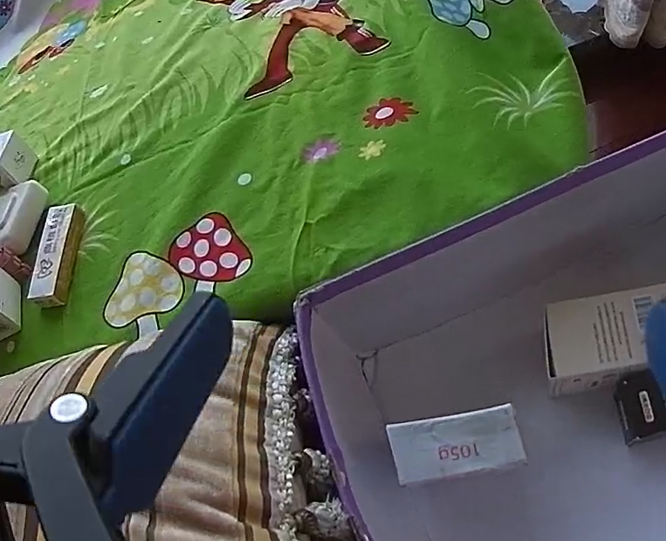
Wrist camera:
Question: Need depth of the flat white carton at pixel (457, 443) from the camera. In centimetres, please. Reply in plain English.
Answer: Measured from the camera, the flat white carton at pixel (457, 443) is 25.6 cm away.

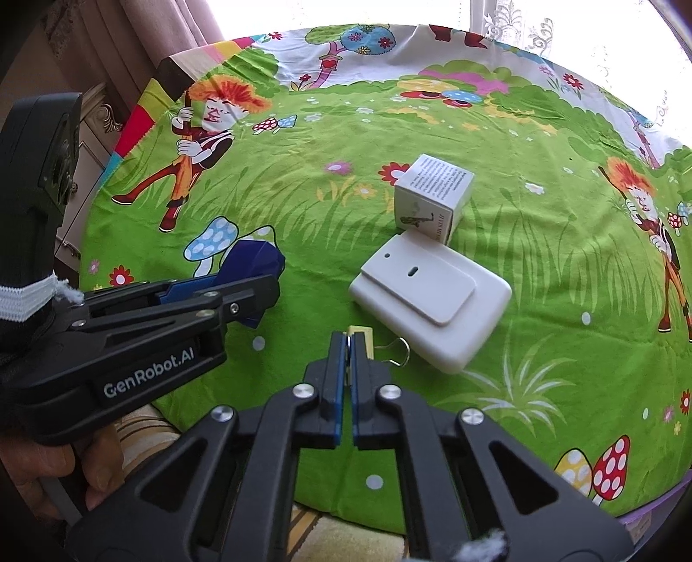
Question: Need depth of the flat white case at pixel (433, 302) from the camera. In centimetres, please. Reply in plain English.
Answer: Measured from the camera, the flat white case at pixel (433, 302) is 13.3 cm away.

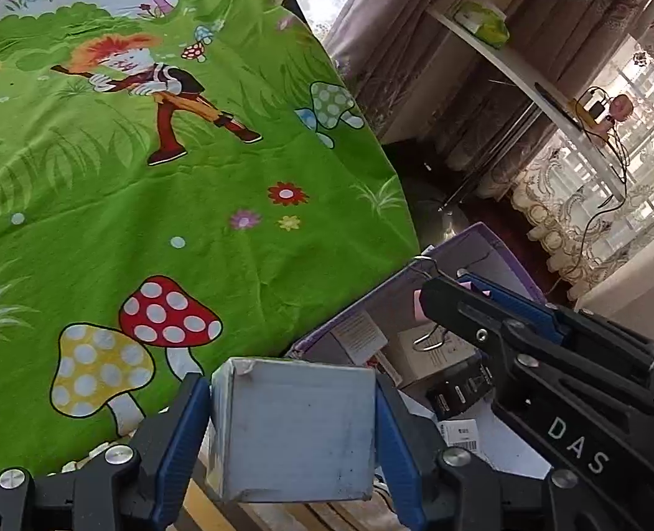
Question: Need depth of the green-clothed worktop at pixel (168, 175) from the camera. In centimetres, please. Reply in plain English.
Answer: Measured from the camera, the green-clothed worktop at pixel (168, 175) is 27.6 cm away.

